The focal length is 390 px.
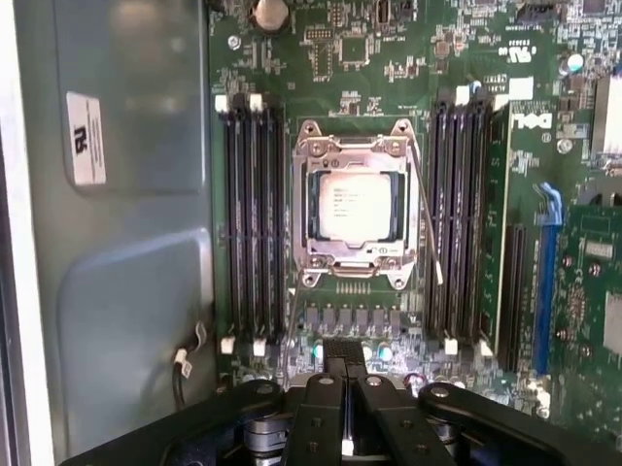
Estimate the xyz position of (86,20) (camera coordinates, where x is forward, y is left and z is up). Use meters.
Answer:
(0.130, 0.077, 0.074)

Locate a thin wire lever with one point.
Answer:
(426,219)

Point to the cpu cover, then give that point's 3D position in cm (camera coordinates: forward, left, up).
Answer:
(356, 157), at (22.4, -2.6, 4.7)

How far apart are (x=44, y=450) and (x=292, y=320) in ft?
0.502

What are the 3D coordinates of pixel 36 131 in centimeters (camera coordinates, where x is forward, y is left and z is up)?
(11.0, 8.0, 3.1)

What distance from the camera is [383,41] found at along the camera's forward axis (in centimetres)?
22.2

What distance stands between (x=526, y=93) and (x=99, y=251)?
0.762ft

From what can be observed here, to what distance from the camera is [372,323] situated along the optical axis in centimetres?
23.6

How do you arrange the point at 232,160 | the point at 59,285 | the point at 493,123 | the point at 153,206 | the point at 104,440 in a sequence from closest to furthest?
the point at 59,285, the point at 104,440, the point at 153,206, the point at 493,123, the point at 232,160

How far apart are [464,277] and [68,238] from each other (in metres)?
0.202

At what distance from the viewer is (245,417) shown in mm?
102

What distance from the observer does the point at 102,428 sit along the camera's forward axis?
0.481 ft

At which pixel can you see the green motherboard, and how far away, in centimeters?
[389, 58], 22.3 centimeters

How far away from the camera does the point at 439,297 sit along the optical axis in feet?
0.770

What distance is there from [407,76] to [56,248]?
197 millimetres

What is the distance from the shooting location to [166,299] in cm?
19.8

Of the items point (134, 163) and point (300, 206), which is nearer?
point (134, 163)

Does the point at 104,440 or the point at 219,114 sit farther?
the point at 219,114

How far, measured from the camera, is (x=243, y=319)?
248 mm

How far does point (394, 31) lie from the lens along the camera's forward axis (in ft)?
0.724
